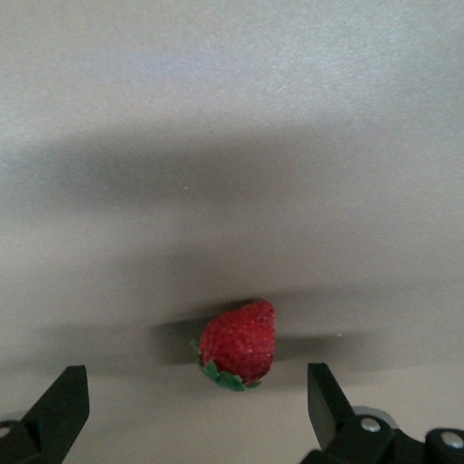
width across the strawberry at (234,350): 3.1 cm
